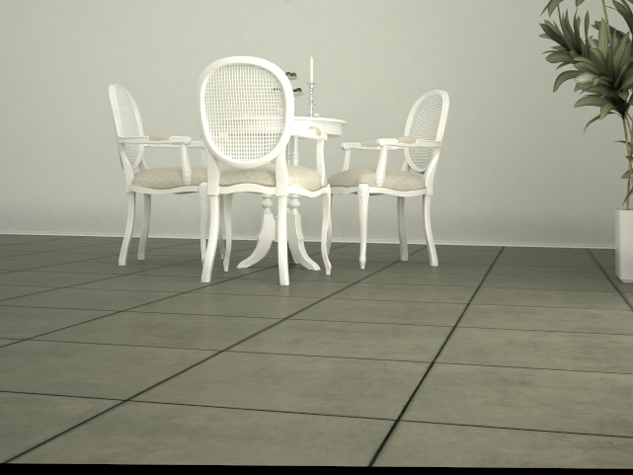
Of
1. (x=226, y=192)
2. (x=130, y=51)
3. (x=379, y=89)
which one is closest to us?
(x=226, y=192)

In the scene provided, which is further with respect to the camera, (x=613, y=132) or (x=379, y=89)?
(x=379, y=89)

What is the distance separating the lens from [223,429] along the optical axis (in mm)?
1712

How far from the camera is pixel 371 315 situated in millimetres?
3181

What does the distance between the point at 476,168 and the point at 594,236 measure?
104 centimetres

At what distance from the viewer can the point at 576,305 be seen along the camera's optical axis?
11.4ft

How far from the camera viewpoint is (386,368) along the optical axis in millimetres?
2269

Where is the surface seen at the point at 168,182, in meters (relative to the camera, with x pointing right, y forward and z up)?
(-0.84, 4.93, 0.31)

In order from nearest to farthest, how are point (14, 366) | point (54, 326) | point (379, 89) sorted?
point (14, 366), point (54, 326), point (379, 89)

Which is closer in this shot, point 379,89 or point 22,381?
point 22,381

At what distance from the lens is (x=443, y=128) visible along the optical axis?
201 inches

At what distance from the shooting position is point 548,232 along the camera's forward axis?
6.88 meters

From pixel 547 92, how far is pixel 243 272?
334 cm

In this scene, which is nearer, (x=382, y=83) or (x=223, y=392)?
(x=223, y=392)

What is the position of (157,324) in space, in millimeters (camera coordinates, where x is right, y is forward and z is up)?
(-524, 2947, -282)

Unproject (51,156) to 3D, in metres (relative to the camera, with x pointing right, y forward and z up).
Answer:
(-2.41, 7.93, 0.73)

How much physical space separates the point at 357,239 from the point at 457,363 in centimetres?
493

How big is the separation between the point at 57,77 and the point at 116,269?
368 cm

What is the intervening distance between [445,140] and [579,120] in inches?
41.5

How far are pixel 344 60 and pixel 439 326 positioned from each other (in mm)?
4619

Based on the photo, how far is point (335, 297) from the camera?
367 cm

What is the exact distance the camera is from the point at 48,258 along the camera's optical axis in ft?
18.0

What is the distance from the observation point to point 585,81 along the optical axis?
425cm
